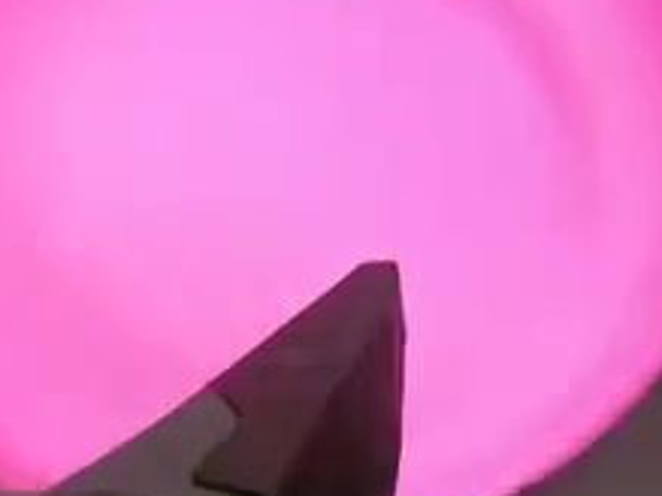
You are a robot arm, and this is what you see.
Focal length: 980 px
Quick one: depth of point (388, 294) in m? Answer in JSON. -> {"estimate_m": 0.097}
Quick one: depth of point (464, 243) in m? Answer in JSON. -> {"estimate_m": 0.226}
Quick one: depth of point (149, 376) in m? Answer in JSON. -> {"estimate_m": 0.212}
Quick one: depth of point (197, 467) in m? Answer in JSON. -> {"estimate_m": 0.066}
